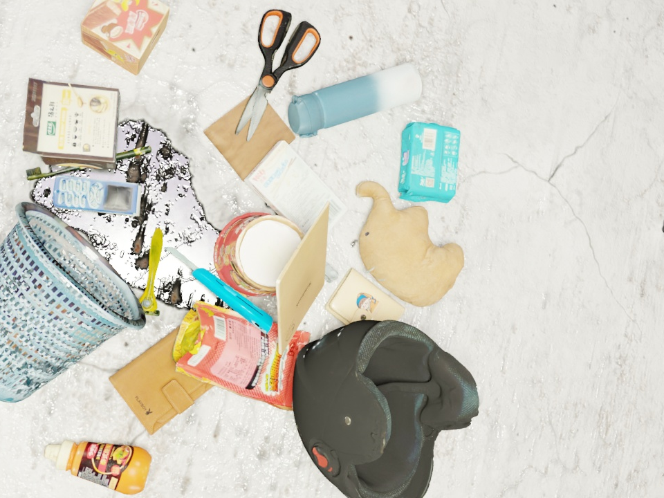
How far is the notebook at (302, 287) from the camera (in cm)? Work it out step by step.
Edges: (328, 203), (281, 353)
Real size across the view: about 22.4 cm
Apparent size = sqrt((328 - 281)^2 + (353 - 203)^2) = 157 px
Focal length: about 630 px
Distance from the camera = focal length * real size / apparent size = 630 * 22.4 / 157 = 89.9 cm
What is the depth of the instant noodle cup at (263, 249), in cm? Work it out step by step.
Edges: (280, 216), (241, 294)
Real size across the view: about 13.1 cm
Apparent size = sqrt((280 - 241)^2 + (294 - 216)^2) = 87 px
Distance from the camera = focal length * real size / apparent size = 630 * 13.1 / 87 = 94.9 cm
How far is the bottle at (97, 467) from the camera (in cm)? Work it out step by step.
Edges: (45, 450), (147, 474)
Real size across the view: about 15.0 cm
Apparent size = sqrt((147 - 45)^2 + (474 - 450)^2) = 105 px
Distance from the camera = focal length * real size / apparent size = 630 * 15.0 / 105 = 90.0 cm
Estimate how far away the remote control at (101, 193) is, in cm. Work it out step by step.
Edges: (52, 190), (139, 199)
Real size across the view: about 12.9 cm
Apparent size = sqrt((139 - 52)^2 + (199 - 190)^2) = 87 px
Distance from the camera = focal length * real size / apparent size = 630 * 12.9 / 87 = 93.4 cm
